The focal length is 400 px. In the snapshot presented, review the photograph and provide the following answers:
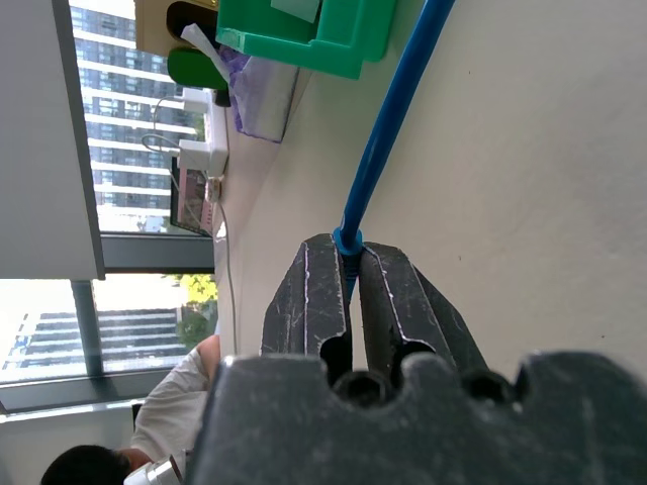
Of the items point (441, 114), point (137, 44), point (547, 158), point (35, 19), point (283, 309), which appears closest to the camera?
point (283, 309)

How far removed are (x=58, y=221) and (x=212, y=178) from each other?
452mm

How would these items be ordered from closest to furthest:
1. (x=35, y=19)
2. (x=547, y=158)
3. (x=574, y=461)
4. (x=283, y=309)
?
(x=574, y=461) → (x=283, y=309) → (x=547, y=158) → (x=35, y=19)

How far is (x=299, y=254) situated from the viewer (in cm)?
9.1

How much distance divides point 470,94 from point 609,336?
10.3cm

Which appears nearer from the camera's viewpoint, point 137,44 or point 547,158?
point 547,158

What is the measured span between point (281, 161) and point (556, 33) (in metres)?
0.289

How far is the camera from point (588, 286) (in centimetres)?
11.7

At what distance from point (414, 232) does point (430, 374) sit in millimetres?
142

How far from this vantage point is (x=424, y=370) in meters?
0.061

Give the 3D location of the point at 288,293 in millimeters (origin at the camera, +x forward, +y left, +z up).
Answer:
(77, 6, -10)

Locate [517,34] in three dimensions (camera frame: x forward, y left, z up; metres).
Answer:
(0.141, -0.071, 0.074)

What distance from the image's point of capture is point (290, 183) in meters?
0.369

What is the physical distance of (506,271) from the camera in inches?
5.73

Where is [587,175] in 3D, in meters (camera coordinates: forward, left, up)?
(0.118, -0.080, 0.020)

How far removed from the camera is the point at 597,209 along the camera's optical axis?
4.52 inches

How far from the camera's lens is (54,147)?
0.763 m

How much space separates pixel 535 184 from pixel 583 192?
0.058 feet

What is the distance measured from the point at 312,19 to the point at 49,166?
28.62 inches

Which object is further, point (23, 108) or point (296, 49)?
point (23, 108)

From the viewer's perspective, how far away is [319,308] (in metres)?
0.071

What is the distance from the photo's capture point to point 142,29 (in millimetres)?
392
